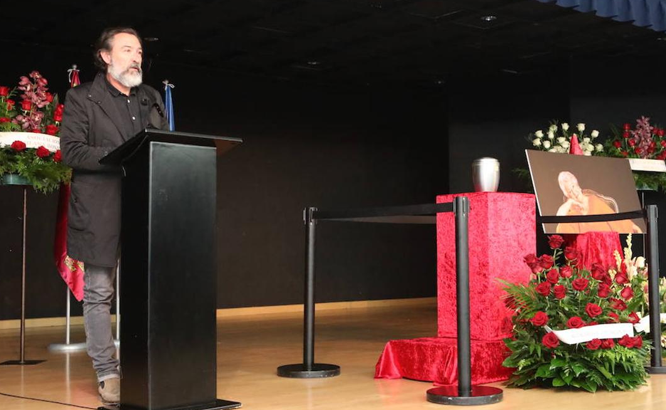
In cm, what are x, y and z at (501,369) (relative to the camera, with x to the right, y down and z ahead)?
(73, 71, 364)

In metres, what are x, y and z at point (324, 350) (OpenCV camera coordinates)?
(-0.05, 0.87, 5.10)

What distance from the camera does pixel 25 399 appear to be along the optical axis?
3.43m

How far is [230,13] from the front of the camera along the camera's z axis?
6413 millimetres

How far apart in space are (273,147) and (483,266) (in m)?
5.31

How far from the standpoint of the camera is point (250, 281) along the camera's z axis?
8495 millimetres

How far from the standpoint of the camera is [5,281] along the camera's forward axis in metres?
7.10

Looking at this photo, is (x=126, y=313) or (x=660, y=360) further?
(x=660, y=360)

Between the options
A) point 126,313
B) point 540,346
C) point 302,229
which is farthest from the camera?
point 302,229

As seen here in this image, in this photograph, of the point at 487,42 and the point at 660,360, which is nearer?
the point at 660,360

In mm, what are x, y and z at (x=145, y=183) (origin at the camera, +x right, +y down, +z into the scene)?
(-626, -72, 2849)

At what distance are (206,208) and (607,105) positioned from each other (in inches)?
236

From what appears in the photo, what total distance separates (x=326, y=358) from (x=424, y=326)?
7.07ft

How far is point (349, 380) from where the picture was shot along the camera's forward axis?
382 centimetres

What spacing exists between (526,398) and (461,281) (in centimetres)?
55

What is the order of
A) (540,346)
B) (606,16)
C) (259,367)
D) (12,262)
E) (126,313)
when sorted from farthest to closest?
(12,262) > (606,16) > (259,367) > (540,346) > (126,313)

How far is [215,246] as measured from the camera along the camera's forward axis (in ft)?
9.76

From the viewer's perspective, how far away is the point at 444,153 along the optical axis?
10.1 meters

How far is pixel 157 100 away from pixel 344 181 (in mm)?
5946

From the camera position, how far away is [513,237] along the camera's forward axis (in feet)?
12.3

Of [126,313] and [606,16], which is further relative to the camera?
[606,16]

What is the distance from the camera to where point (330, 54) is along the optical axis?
25.7 ft

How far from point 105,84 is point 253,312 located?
5.42 metres
